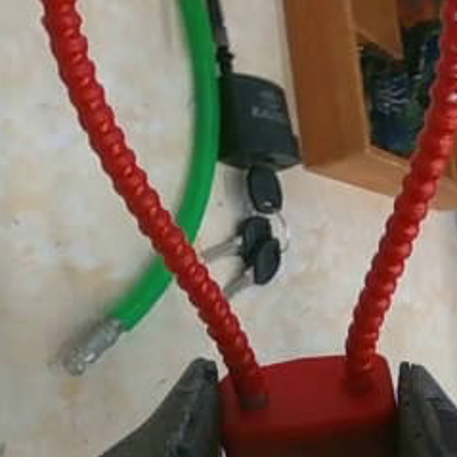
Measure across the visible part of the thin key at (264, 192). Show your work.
True span ≈ 2.8 cm
Edge pixels: (264, 165), (264, 213)
Span in the image = 213 - 165 = 48 px
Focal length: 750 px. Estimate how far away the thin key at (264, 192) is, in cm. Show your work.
Depth = focal length × true span / span in the image = 750 × 2.8 / 48 = 43.8 cm
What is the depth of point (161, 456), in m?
0.098
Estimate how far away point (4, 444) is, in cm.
27.8
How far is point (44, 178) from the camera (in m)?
0.314
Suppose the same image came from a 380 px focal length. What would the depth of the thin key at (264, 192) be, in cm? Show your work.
Depth = focal length × true span / span in the image = 380 × 2.8 / 48 = 22.2 cm
